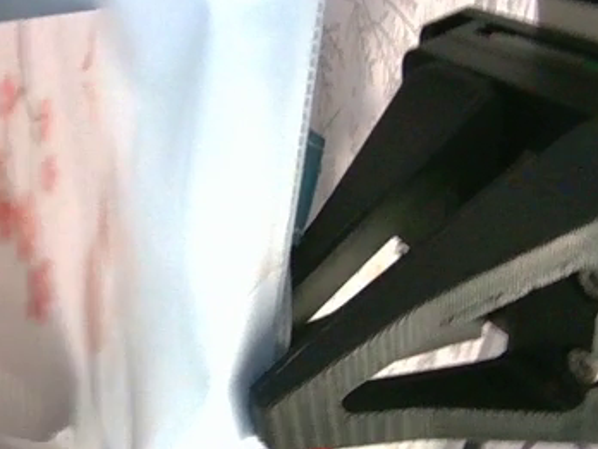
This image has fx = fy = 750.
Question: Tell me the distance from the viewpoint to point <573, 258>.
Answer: ~0.135 m

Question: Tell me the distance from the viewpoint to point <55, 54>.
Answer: ~0.079 m

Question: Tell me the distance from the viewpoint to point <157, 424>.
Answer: ~0.115 m

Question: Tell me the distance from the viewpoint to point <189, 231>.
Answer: ~0.110 m

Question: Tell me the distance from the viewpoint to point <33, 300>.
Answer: ~0.081 m

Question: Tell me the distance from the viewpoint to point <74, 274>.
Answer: ~0.088 m

